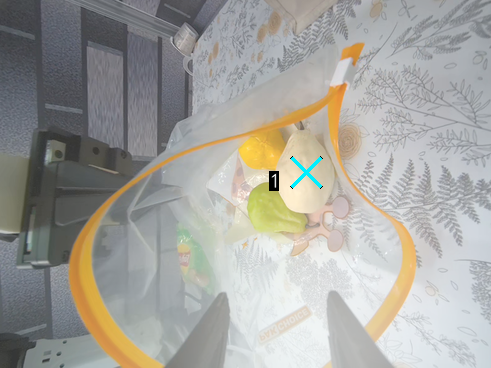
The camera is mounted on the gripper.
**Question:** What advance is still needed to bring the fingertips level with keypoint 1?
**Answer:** 14.1 cm

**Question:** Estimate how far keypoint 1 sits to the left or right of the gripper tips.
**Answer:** right by 3.2 cm

